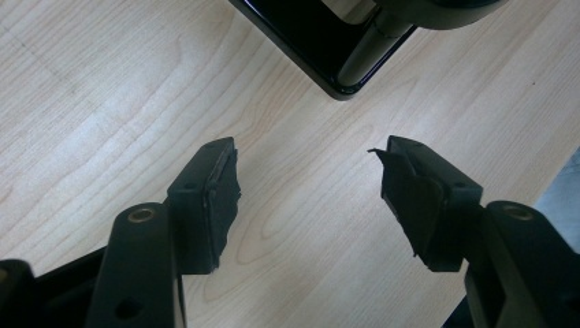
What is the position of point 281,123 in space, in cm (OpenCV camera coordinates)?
(-0.6, -2.7, 19.5)

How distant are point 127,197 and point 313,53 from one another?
0.147 m

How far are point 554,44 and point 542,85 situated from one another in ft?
0.114

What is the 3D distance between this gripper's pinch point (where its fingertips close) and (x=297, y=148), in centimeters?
8.5

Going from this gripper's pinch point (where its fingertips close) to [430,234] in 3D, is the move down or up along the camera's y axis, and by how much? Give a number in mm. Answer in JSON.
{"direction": "down", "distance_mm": 17}

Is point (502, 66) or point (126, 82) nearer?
point (126, 82)

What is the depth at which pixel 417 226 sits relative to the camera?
86mm

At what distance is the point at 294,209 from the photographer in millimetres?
191

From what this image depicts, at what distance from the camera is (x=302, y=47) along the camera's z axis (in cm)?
19.1

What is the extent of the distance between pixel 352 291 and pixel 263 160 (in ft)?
0.335

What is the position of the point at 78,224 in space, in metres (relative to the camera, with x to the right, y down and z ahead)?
(-0.127, 0.036, 0.177)

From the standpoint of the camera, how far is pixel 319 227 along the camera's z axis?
192 mm

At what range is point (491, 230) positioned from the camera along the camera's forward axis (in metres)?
0.066

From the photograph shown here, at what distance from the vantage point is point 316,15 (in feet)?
0.637

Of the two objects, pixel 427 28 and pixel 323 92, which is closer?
pixel 427 28

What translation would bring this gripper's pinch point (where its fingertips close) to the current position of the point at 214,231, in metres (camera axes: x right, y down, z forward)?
(-0.030, 0.016, -0.032)

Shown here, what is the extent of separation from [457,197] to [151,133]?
17.3cm

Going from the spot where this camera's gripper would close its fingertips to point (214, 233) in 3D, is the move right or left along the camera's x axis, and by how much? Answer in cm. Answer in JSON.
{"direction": "left", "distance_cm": 3.0}

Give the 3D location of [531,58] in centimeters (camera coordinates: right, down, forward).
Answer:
(18.1, -8.0, 22.1)

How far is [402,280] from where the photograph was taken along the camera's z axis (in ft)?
0.639

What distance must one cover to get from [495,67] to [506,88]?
0.017 metres

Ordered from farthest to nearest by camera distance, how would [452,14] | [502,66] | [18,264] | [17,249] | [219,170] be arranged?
[502,66] → [17,249] → [452,14] → [219,170] → [18,264]

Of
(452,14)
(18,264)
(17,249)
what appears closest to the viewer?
(18,264)

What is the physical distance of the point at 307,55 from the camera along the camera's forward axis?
0.626 ft

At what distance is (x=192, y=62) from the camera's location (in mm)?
192

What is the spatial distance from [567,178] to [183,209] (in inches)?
14.07

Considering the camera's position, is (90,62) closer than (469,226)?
No
